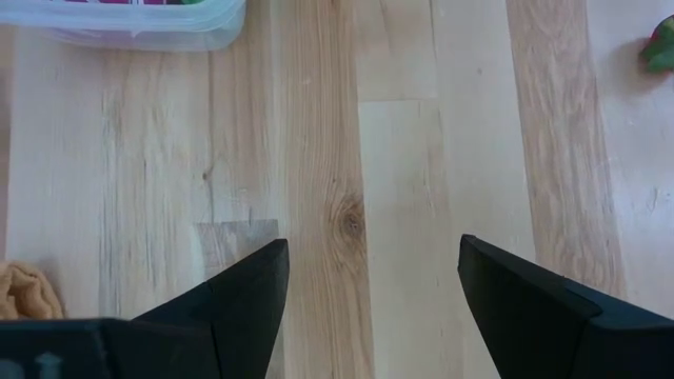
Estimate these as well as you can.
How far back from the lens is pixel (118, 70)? Somewhere near 17.6 cm.
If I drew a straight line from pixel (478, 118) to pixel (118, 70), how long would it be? I get 19.2 cm.
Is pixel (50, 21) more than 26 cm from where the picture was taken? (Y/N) N
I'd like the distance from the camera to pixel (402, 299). Pixel (402, 299) sits about 17.1 cm away.
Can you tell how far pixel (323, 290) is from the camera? Around 17.0 cm.
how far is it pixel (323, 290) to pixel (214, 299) Looks like 10.8 cm.
